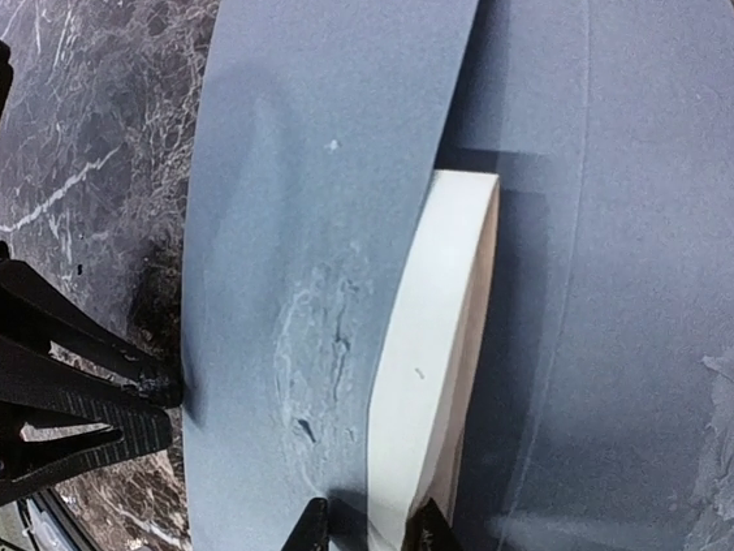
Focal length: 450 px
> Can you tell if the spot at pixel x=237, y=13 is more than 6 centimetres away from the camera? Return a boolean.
true
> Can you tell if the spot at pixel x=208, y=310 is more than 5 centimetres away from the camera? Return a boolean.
true
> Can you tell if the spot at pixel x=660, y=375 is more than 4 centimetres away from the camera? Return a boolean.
true
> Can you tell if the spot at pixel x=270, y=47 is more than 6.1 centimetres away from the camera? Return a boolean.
true
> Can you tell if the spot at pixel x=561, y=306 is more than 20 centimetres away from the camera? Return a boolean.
false
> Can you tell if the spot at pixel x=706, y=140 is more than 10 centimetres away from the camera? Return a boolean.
false
